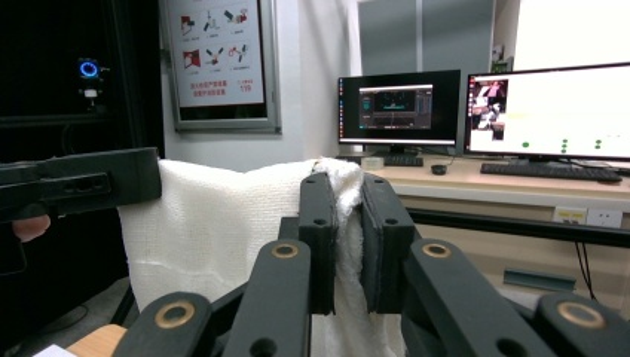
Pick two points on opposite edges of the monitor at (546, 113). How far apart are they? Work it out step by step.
Physical size ≈ 37.4 cm
Opposite edges: (546, 69), (547, 161)
Size in the image = √((547 - 546)² + (161 - 69)²) = 92 px
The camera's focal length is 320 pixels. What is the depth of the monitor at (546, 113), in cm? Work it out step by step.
Depth = focal length · physical size / size in the image = 320 · 37.4 / 92 = 130.1 cm
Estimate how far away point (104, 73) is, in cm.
138.3
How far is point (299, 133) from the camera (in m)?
1.425
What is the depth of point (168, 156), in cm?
177.3
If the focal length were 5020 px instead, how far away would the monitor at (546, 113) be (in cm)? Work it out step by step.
Depth = focal length · physical size / size in the image = 5020 · 37.4 / 92 = 2040.7 cm
